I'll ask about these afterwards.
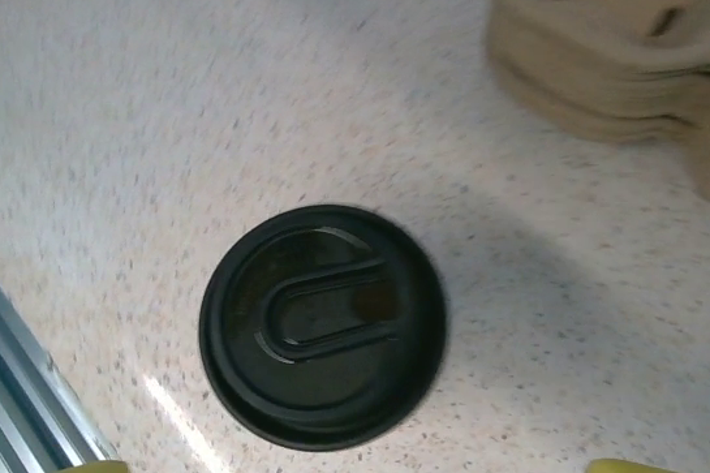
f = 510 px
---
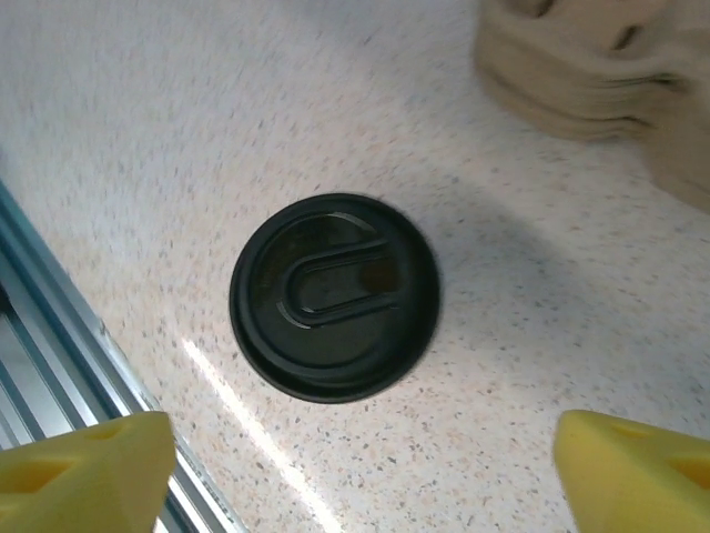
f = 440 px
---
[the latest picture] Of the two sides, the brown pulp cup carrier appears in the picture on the right.
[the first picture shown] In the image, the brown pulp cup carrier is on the right.
